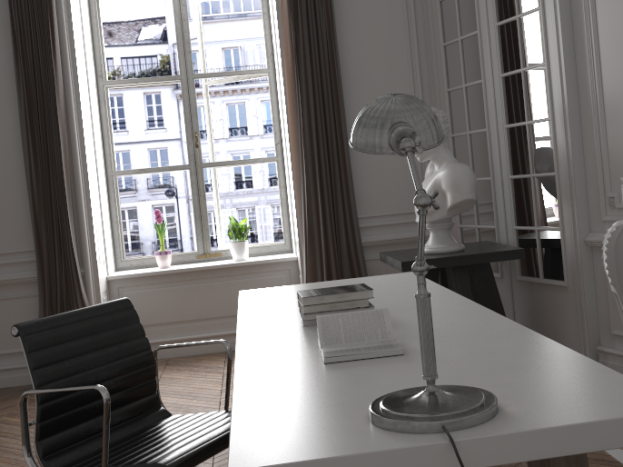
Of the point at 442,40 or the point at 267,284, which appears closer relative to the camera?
the point at 442,40

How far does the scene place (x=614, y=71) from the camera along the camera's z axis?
4.27 metres

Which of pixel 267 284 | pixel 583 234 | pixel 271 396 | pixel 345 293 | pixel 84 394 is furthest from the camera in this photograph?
pixel 267 284

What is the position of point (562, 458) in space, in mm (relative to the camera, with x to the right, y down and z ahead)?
(589, 527, 1882)

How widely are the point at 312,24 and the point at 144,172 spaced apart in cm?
187

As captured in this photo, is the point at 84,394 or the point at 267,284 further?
the point at 267,284

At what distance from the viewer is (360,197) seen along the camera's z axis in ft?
20.0

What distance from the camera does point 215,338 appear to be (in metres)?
6.39

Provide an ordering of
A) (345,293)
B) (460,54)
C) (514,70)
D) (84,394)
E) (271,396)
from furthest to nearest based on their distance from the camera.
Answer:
(460,54), (514,70), (345,293), (84,394), (271,396)

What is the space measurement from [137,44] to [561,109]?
603cm

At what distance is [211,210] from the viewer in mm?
9532

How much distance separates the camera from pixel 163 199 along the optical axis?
944 centimetres

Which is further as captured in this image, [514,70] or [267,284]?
[267,284]

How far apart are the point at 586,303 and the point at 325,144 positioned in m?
2.23

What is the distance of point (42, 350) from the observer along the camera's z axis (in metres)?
2.44

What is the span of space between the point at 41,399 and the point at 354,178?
3963mm

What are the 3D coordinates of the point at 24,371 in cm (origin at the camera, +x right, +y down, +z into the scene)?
(-206, 99, 593)

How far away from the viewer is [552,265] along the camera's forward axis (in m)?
4.90

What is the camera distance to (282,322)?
3.00m

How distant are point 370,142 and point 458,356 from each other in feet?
2.32

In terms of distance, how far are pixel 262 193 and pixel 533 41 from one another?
16.9 feet

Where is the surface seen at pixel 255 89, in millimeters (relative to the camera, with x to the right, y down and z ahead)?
(-659, -1705, 9473)

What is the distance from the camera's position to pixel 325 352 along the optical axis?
2.28 m
